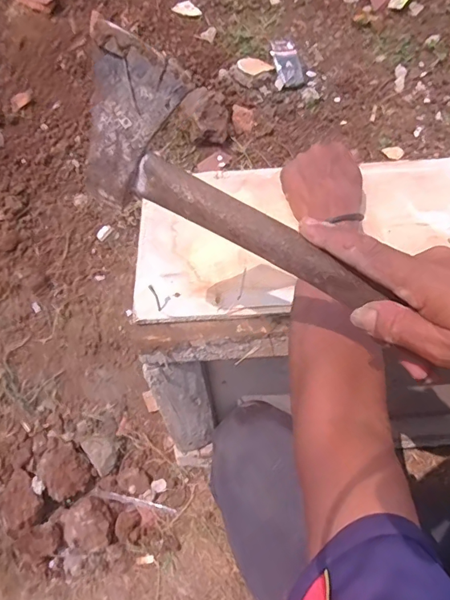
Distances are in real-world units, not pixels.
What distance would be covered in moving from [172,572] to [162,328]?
0.46m

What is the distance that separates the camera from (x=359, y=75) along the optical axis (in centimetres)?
96.7

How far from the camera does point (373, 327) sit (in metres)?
0.26

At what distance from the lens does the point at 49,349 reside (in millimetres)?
779

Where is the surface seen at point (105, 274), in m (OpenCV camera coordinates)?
(-0.211, -0.044, 0.822)

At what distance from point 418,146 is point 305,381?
2.501 ft

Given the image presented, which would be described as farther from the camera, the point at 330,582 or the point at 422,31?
the point at 422,31

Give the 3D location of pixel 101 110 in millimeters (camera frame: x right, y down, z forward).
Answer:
(-67, -103, 256)

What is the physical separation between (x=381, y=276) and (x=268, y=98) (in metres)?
0.81

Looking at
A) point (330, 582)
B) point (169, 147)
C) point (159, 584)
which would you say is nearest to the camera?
point (330, 582)

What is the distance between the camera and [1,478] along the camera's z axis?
0.76m

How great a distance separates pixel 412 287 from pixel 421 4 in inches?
41.06

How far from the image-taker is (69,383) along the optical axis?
76.7 centimetres

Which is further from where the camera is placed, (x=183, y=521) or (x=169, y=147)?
(x=169, y=147)

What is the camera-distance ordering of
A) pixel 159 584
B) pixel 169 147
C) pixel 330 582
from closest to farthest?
pixel 330 582 < pixel 159 584 < pixel 169 147

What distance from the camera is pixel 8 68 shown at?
952 mm

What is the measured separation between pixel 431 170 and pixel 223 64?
0.61 meters

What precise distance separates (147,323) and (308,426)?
0.629 feet

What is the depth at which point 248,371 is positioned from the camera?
23.11 inches

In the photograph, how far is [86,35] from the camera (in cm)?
98.4

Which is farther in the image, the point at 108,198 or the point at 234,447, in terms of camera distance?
the point at 234,447

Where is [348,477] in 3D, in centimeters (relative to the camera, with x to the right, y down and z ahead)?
(7.6, 11.0, 27.4)

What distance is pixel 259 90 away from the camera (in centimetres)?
95.6
